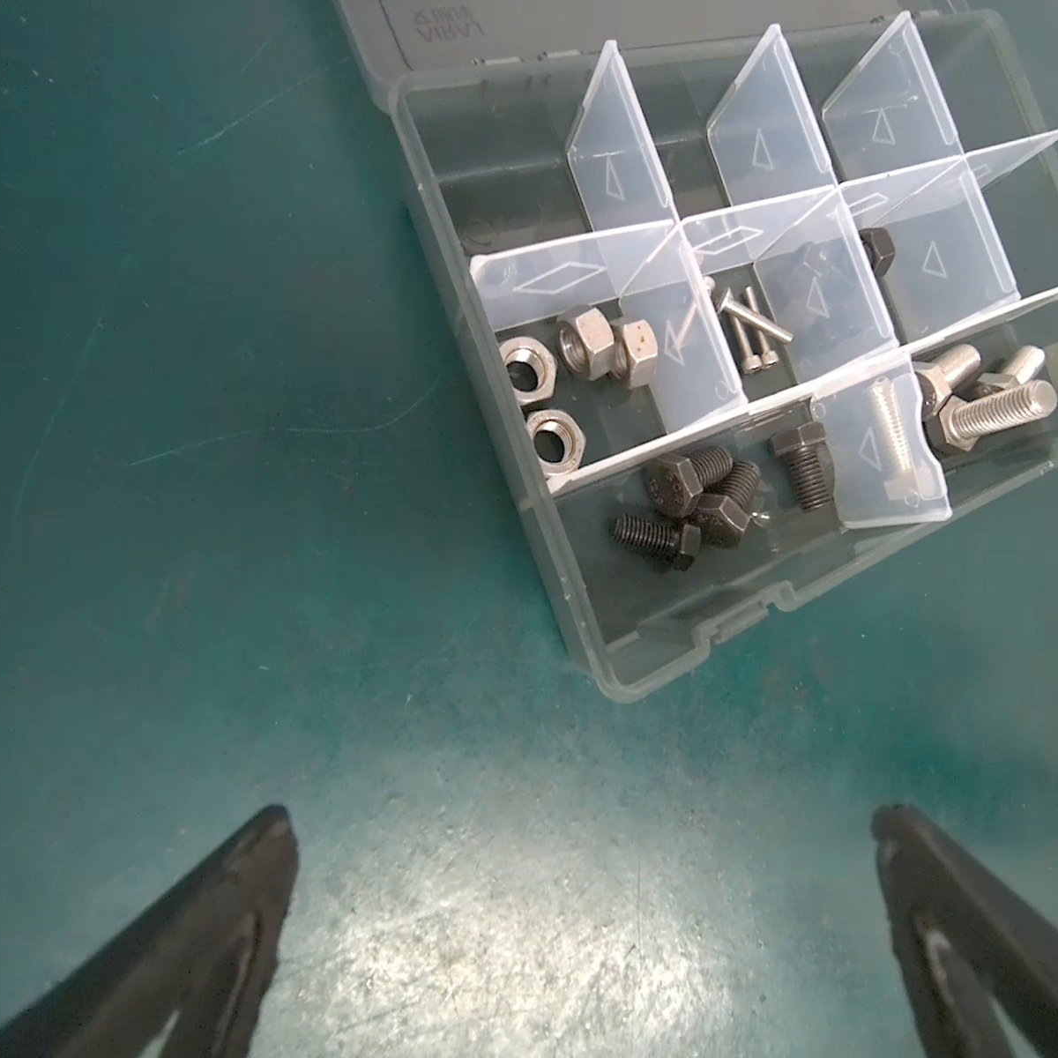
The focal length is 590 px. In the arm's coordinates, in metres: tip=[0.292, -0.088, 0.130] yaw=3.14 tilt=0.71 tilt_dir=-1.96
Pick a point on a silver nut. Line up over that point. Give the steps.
Silver nut: at (584, 328)
Spot straight below the gripper: (471, 732)
Offset right in the image ≈ 0.033 m
Offset up in the image ≈ 0.133 m
Image right, in the arm's axes = (cos(yaw), sin(yaw)) = (cos(3.14), sin(3.14)) = (-1.000, 0.002)
Image up, in the arm's axes = (-sin(yaw), cos(yaw)) = (-0.002, -1.000)
Move = offset right · image right + offset up · image up = 0.033 · (-1.000, 0.002) + 0.133 · (-0.002, -1.000) = (-0.033, -0.133) m
New position = tip + move = (0.292, -0.088) + (-0.033, -0.133) = (0.259, -0.221) m
Length of the move = √((-0.033)² + (-0.133)²) = 0.137 m
Lined up to begin with (within 0.02 m)? 0.137 ≥ 0.02, so no
